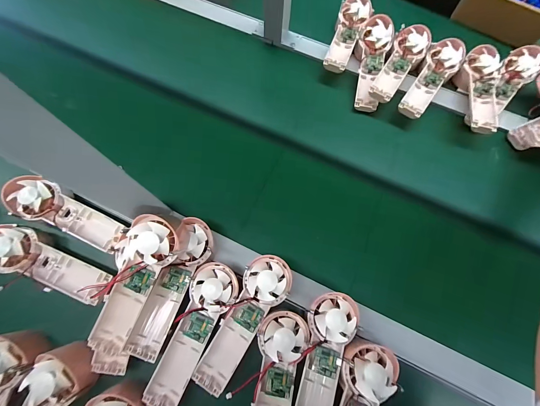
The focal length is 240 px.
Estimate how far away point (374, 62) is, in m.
0.451
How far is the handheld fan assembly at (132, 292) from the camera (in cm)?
29.6
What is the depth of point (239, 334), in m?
0.296
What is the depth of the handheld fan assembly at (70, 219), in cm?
35.2
